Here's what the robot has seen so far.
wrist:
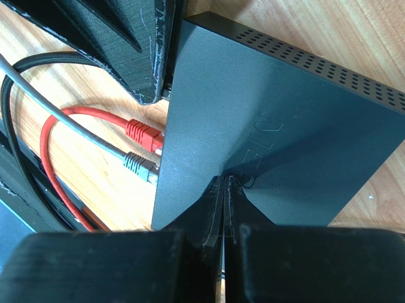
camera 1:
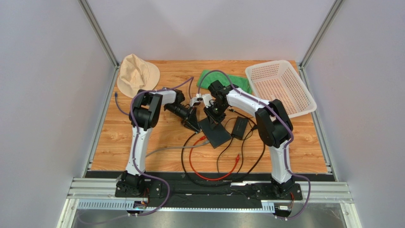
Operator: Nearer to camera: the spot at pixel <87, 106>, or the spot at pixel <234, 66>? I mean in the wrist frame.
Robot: the spot at pixel <234, 66>
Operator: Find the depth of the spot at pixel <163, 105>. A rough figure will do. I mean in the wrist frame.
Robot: ~0.18 m
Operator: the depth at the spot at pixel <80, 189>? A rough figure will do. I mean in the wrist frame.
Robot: ~0.29 m
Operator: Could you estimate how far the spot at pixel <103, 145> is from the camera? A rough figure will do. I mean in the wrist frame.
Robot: ~0.21 m
